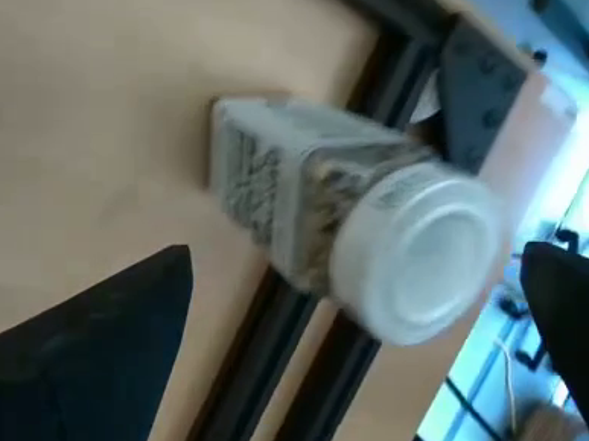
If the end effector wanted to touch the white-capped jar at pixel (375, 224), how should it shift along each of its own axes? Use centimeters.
0.5 centimeters to the right, 0.7 centimeters up, 1.1 centimeters forward
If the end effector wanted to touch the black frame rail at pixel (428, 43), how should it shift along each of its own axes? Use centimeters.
4.1 centimeters to the right, 3.9 centimeters up, 12.9 centimeters forward
